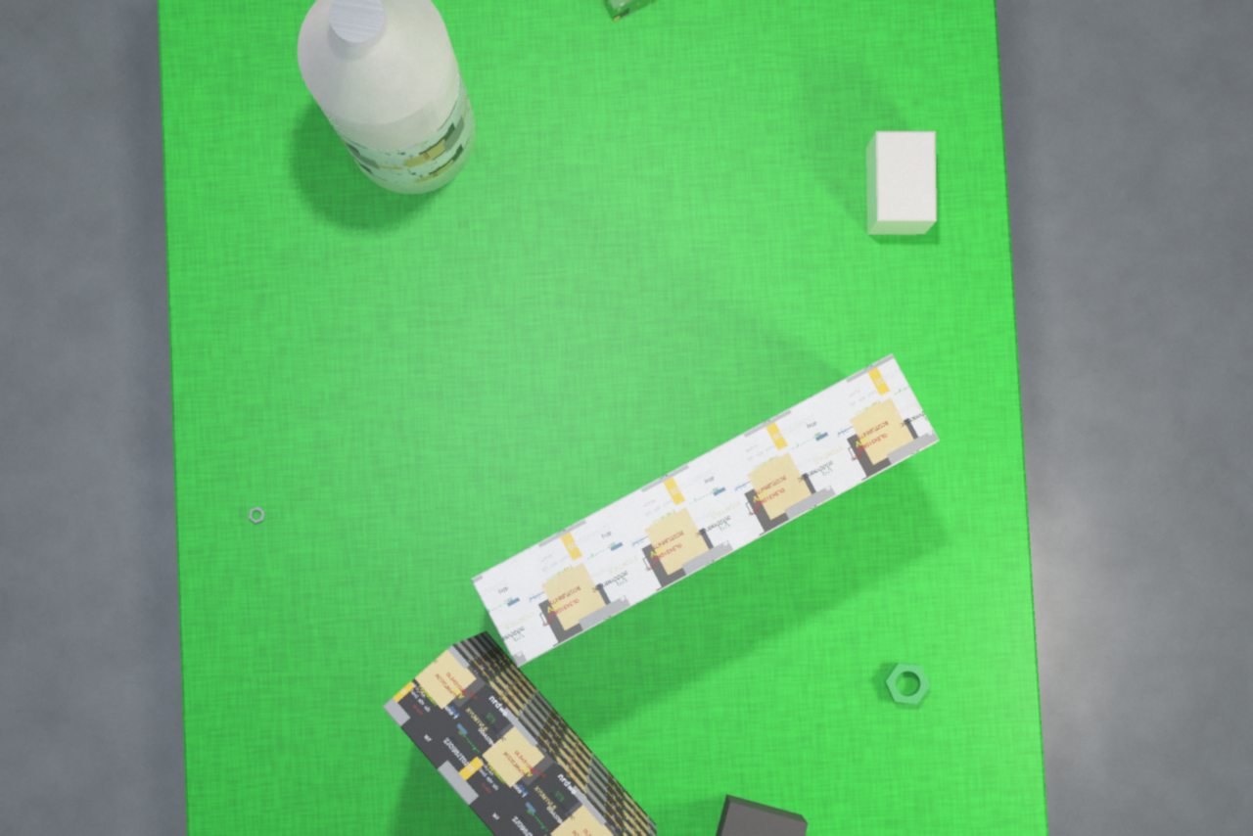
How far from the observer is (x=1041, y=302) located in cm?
234.9

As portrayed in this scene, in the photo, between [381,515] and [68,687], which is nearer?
[381,515]

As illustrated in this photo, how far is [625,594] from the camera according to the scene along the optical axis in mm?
1275

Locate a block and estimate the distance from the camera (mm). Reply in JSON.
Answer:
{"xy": [901, 182], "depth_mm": 1434}

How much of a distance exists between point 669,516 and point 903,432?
14.6 centimetres

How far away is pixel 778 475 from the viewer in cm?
128.0

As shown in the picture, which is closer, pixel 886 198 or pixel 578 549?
pixel 578 549

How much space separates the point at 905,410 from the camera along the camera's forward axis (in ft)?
4.21

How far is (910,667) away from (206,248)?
1.824 feet

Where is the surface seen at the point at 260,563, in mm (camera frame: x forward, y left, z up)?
(1475, 247, -98)

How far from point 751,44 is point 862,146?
0.342 feet

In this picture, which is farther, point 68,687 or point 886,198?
point 68,687

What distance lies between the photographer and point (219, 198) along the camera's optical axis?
1.49 m

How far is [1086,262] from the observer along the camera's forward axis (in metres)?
2.35

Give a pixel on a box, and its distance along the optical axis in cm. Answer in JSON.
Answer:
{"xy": [704, 510], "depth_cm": 127.9}

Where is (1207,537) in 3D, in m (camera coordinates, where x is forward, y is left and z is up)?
(2.331, -0.621, -0.128)

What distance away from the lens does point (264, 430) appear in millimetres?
1482

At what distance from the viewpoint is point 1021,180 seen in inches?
92.86

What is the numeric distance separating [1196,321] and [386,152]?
1.26m
